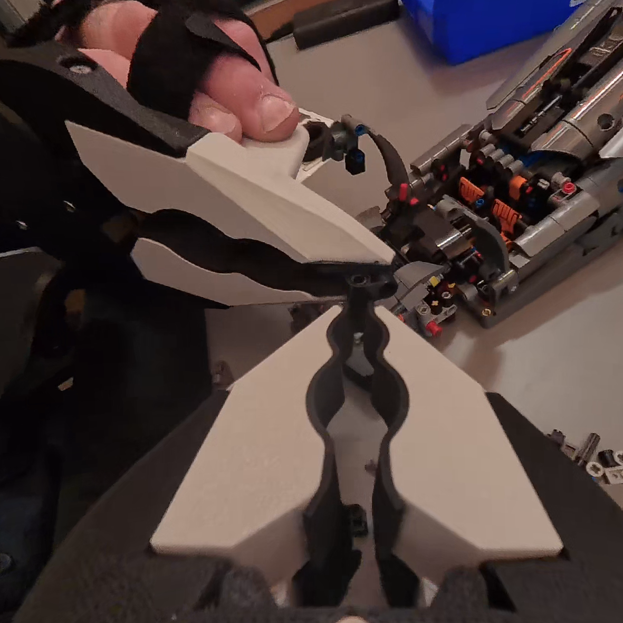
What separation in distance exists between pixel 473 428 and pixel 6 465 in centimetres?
30.5

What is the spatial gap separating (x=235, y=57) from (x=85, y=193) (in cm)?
7.0

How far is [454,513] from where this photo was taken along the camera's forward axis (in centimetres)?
6.4

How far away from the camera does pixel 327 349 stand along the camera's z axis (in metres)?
0.11

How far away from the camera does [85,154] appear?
145 millimetres

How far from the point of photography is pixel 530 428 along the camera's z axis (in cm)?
7.9

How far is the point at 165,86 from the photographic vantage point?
5.71 inches

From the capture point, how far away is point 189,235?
16.7 cm

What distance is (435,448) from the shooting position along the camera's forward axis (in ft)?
0.25

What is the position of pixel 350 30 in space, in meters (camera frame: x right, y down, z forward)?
(0.054, -0.337, 0.551)

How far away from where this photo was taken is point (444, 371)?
9.7 centimetres

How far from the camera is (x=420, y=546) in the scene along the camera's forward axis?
0.07m

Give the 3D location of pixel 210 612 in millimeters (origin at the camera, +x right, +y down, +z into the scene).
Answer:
(-12, 37, 50)

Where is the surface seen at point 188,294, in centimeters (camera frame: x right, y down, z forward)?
(-4.8, -0.5, 18.0)
